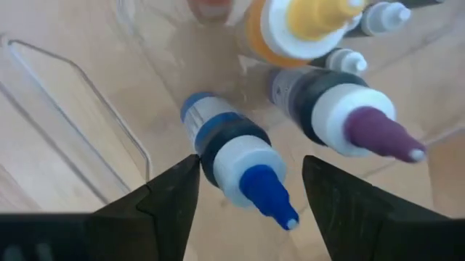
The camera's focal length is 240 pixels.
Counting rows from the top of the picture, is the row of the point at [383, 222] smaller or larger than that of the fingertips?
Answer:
Larger.
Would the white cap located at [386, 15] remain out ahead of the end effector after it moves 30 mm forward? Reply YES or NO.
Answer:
YES.
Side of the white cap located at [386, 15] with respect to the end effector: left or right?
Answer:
right
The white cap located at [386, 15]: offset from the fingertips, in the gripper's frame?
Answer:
76 mm right, then 70 mm up, then 50 mm forward.
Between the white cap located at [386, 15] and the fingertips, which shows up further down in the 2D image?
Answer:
The fingertips.
